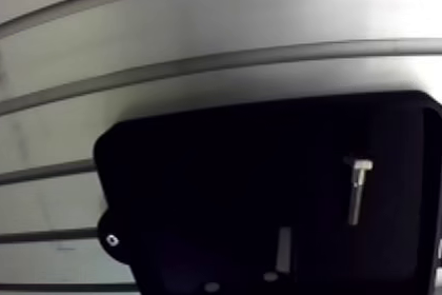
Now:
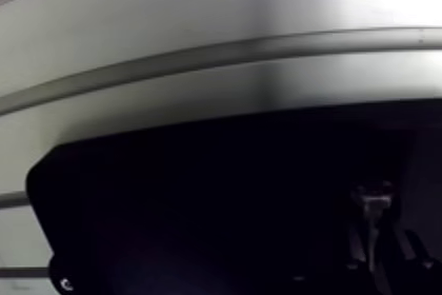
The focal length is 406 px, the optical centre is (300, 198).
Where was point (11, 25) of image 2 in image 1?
[85, 28]
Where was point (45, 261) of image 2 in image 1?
[94, 221]
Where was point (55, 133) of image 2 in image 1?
[116, 113]
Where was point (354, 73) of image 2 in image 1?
[345, 72]
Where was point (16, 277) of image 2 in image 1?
[62, 239]
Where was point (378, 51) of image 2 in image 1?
[363, 56]
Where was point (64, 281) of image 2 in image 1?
[110, 237]
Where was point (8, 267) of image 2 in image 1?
[56, 230]
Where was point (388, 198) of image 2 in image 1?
[370, 162]
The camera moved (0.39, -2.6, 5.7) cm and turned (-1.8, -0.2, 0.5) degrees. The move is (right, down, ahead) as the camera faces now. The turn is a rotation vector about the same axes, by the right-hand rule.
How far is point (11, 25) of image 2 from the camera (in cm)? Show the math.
In image 1: (85, 28)
Lens distortion: too large to triangulate
Depth by eye ≈ 12.8 cm
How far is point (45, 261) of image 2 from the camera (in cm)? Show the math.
In image 1: (94, 221)
Lens distortion: too large to triangulate
Depth by eye ≈ 19.5 cm
